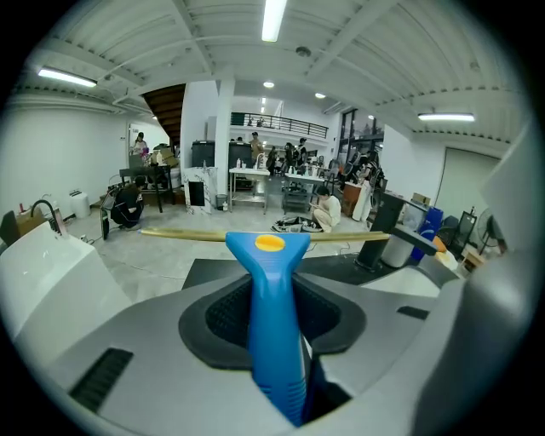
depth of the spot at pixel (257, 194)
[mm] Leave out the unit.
2798
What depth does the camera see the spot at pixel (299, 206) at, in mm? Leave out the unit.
2816
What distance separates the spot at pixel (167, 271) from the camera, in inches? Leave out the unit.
39.7
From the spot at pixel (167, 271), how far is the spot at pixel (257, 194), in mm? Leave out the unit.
2180
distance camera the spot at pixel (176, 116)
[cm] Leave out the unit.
254.7
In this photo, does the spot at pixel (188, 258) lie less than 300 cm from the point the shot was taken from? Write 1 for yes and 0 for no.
1
